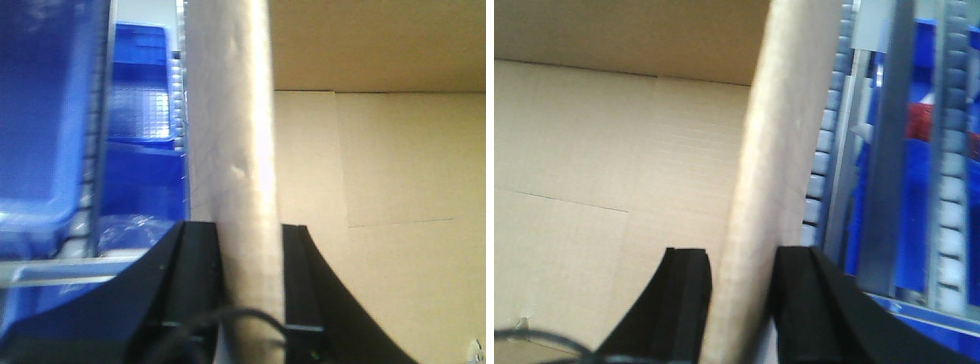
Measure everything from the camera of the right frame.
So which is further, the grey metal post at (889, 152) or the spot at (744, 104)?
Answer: grey metal post at (889, 152)
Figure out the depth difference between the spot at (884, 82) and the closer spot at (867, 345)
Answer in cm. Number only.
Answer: 40.7
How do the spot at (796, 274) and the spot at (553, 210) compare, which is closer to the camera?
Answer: spot at (796, 274)
